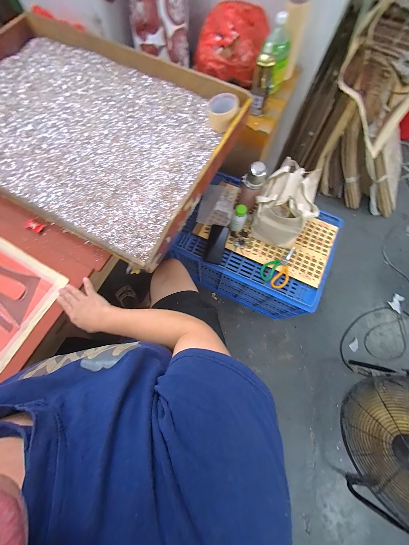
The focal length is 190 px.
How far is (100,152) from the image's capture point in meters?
0.594

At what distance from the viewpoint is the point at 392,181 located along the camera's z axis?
130.8 cm

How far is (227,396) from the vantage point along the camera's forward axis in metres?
0.192

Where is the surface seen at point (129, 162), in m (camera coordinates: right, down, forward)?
(-0.226, -0.333, 0.582)

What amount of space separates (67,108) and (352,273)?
1649 mm

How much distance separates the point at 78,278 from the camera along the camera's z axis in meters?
0.485

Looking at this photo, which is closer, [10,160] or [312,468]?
[10,160]

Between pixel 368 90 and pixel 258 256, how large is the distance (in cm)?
105.0

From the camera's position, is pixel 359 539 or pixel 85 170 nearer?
pixel 85 170

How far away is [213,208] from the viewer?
90.4 cm

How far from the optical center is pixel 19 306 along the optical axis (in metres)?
0.470

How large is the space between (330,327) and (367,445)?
53.2 centimetres

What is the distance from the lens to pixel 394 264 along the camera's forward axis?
4.160 ft

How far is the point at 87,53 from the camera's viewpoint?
700mm

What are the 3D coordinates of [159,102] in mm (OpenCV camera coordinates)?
(-149, -570, 645)

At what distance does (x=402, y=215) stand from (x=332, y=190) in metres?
0.554

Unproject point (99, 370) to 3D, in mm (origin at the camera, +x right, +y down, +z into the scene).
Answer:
(-126, 118, 232)

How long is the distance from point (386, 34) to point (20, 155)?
1.773 m

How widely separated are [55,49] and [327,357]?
73.62 inches

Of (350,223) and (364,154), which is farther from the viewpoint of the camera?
(350,223)

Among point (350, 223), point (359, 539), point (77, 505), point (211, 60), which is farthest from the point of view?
point (350, 223)

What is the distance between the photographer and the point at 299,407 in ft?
3.418

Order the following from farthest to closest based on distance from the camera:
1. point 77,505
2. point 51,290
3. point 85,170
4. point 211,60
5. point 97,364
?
point 211,60 → point 85,170 → point 51,290 → point 97,364 → point 77,505
